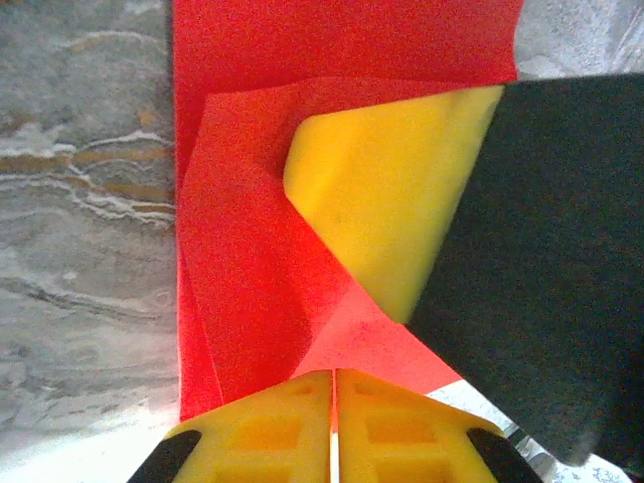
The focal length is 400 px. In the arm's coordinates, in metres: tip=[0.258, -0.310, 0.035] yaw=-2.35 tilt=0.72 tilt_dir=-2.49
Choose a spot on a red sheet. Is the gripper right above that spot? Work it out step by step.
Red sheet: at (272, 311)
Where the gripper would land: (290, 350)
Gap right in the image: about -0.004 m
Gap up in the image: about 0.016 m
Image right, in the arm's axes = (cos(yaw), sin(yaw)) = (cos(-2.35), sin(-2.35)) = (-0.703, -0.711)
Image up, in the arm's axes = (-sin(yaw), cos(yaw)) = (0.711, -0.703)
Move = gap right * image right + gap up * image up = -0.004 * (-0.703, -0.711) + 0.016 * (0.711, -0.703) = (0.014, -0.008) m
New position = tip + move = (0.258, -0.310) + (0.014, -0.008) = (0.272, -0.318) m
Distance to move = sqrt(0.014^2 + (-0.008)^2) = 0.016 m
Lined up (within 0.02 m)? 0.016 < 0.02, so yes
